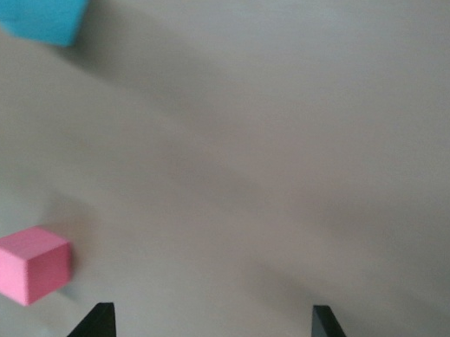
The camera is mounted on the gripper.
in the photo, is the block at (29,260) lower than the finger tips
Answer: No.
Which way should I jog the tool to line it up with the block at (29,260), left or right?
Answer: Left.
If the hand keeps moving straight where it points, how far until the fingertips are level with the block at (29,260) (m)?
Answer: ~0.186 metres.
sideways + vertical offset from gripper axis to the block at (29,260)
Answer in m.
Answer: 0.208 metres left, 0.036 metres down.
